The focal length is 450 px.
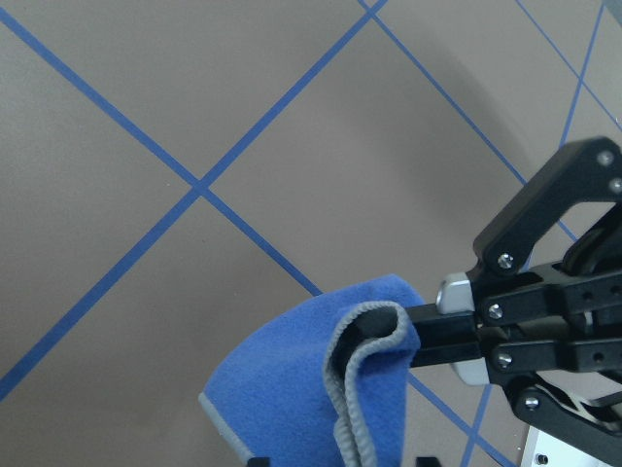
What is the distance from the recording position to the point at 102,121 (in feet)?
1.292

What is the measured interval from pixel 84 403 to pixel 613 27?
55.22 inches

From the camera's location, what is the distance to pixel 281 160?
479 mm

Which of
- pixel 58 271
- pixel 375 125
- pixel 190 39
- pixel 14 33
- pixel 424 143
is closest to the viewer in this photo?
pixel 58 271

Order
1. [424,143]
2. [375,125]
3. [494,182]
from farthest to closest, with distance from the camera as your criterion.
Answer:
[494,182] > [424,143] > [375,125]

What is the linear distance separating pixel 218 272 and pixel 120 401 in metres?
0.128

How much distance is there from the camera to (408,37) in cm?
66.7

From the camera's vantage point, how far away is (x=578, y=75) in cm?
93.9

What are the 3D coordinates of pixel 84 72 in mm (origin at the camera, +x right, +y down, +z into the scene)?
(-201, -145, 399)

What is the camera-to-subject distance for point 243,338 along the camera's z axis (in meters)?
0.399

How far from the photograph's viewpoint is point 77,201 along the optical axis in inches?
14.29

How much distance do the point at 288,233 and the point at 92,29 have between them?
0.858 feet

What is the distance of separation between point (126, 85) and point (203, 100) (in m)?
0.072

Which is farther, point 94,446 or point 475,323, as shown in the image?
point 94,446

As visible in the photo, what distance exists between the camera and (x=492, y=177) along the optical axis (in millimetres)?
668

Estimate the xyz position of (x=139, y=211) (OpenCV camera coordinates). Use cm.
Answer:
(-14.7, -2.1, 38.6)

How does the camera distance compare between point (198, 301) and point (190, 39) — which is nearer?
point (198, 301)

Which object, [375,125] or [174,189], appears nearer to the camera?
[174,189]

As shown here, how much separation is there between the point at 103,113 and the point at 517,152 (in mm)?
608

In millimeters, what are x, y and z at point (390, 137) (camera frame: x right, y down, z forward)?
(101, -126, 579)

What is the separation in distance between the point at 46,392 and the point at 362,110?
445 mm

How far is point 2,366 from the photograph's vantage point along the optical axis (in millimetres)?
306

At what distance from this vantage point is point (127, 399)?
33.9 centimetres
